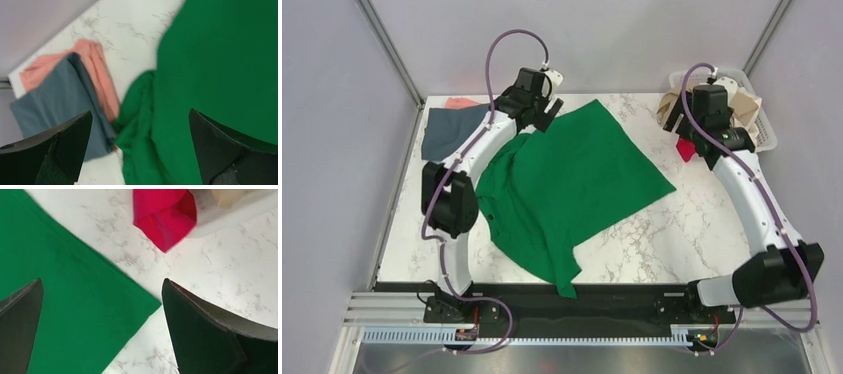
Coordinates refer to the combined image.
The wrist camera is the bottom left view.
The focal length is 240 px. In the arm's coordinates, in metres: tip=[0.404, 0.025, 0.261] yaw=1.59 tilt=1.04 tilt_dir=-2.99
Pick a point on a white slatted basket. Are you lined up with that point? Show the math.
White slatted basket: pixel (253, 203)
Spot straight below the gripper: (134, 289)
Error right in the picture ≈ 0.149 m
Error up in the picture ≈ 0.098 m
Picture right, in the arm's axes = (cos(yaw), sin(yaw)) = (cos(1.59), sin(1.59)) = (-0.019, 1.000)
Picture up, in the arm's axes = (-sin(yaw), cos(yaw)) = (-1.000, -0.019)
Move = error right × picture right + error up × picture up = 0.149 × (-0.019, 1.000) + 0.098 × (-1.000, -0.019) = (-0.101, 0.147) m
Goal = tip + move = (0.404, 0.025) + (-0.101, 0.147) = (0.303, 0.172) m
Length of the move = √((-0.101)² + 0.147²) = 0.178 m
Lined up (within 0.02 m)? 0.178 ≥ 0.02, so no
